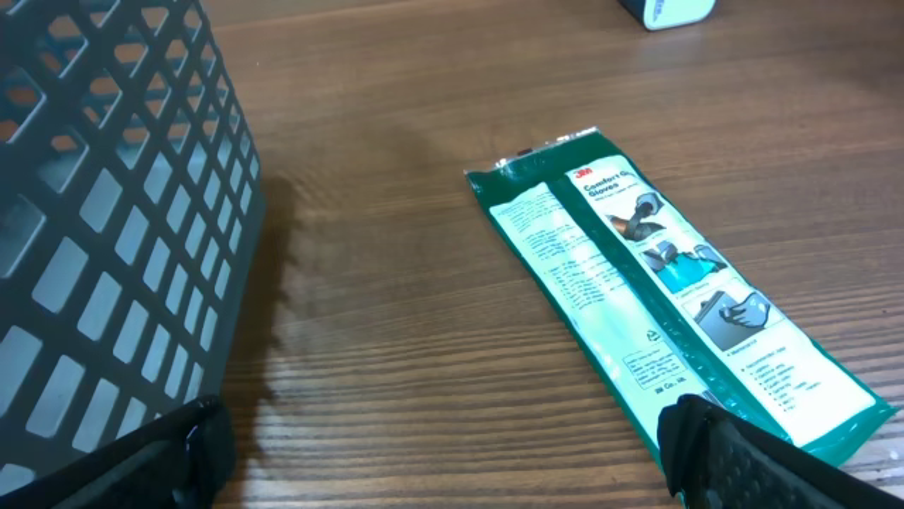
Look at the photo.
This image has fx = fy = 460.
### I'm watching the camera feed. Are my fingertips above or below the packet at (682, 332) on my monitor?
below

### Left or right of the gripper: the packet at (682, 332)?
right

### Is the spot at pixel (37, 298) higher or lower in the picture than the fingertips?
higher

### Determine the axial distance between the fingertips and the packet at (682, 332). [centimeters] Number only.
17.1

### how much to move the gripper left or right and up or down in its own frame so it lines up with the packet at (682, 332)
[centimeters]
right 14.8, down 10.1

